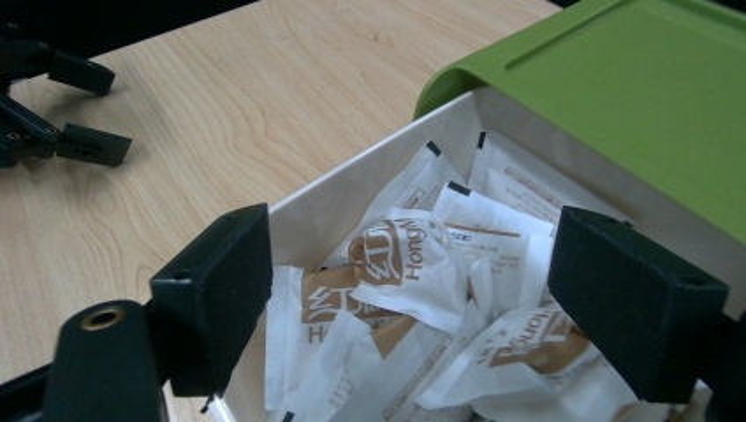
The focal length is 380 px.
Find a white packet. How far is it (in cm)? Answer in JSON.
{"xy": [410, 266], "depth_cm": 12.9}
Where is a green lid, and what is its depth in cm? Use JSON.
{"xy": [625, 69], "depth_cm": 14.4}
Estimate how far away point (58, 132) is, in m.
0.235
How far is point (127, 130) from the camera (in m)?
0.300
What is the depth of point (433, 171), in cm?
15.2
